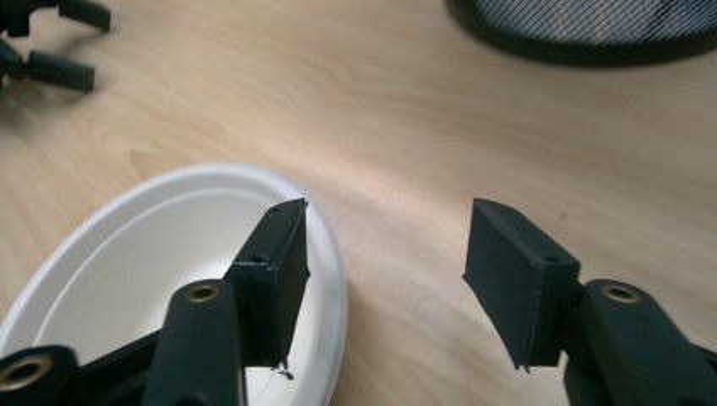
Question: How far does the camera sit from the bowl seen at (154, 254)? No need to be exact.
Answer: Approximately 7 in.

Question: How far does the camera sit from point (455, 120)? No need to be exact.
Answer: Approximately 8 in.

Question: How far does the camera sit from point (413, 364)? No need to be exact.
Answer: Approximately 5 in.

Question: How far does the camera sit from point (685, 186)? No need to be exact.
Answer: Approximately 6 in.

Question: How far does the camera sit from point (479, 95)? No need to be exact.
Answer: Approximately 8 in.

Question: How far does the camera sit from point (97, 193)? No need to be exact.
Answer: Approximately 9 in.

